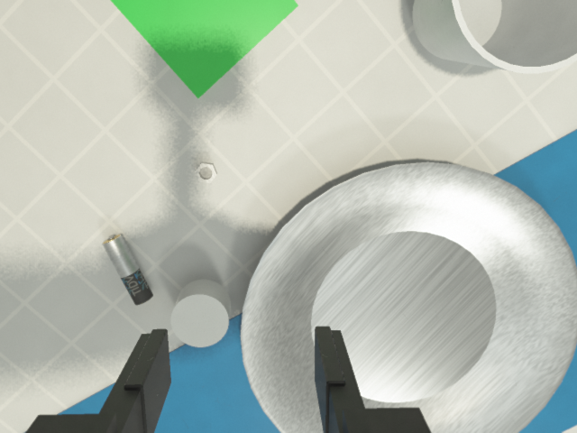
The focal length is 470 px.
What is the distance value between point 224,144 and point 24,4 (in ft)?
0.493

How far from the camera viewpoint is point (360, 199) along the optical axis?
1.037ft

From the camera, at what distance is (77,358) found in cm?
35.1

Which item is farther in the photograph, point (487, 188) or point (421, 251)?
point (421, 251)

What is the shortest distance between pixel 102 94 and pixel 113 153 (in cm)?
3.9

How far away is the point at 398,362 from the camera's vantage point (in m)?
0.364

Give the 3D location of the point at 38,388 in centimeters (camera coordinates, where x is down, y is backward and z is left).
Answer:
(13.1, -35.5, 19.1)

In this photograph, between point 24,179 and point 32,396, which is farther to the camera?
point 32,396

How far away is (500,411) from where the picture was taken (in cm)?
36.5

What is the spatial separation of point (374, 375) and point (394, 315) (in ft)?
0.171

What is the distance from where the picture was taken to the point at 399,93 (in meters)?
0.320

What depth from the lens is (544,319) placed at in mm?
350

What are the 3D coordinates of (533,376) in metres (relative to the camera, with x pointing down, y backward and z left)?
(0.120, -0.359, -0.183)

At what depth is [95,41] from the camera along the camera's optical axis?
0.978ft

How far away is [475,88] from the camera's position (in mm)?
323

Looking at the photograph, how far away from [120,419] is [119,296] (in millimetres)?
243
